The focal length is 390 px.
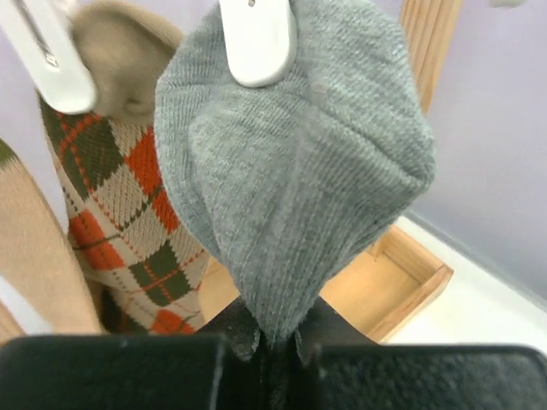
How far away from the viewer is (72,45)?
0.116 meters

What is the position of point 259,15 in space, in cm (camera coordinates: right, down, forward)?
(-0.2, -3.3, 7.0)

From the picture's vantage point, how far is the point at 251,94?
7.5cm

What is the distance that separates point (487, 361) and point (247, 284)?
0.179ft

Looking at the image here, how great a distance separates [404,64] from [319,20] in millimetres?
17

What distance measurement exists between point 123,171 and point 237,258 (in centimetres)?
8.5

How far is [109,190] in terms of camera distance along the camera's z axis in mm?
152

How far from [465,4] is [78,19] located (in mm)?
486

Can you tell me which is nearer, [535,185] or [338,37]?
[338,37]

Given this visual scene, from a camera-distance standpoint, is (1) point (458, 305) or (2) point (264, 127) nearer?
(2) point (264, 127)

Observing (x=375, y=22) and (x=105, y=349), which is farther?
(x=375, y=22)

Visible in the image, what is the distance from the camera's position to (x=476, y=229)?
1.964 feet

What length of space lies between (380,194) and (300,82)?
0.082 feet

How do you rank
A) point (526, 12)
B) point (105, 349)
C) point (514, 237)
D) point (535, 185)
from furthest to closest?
1. point (514, 237)
2. point (535, 185)
3. point (526, 12)
4. point (105, 349)

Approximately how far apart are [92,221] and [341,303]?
1.331ft

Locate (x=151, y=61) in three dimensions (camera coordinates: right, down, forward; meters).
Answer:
(-0.039, -0.045, 0.127)

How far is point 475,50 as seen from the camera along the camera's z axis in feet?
1.574

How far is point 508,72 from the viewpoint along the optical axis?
46.2 centimetres

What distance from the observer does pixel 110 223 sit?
0.163 meters

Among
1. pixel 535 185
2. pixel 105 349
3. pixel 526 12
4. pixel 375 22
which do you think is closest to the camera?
pixel 105 349

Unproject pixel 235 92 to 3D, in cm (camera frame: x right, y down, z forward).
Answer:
(-0.7, -2.2, 7.7)

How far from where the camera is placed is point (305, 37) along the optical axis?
0.071 m

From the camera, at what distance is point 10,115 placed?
48.1 cm
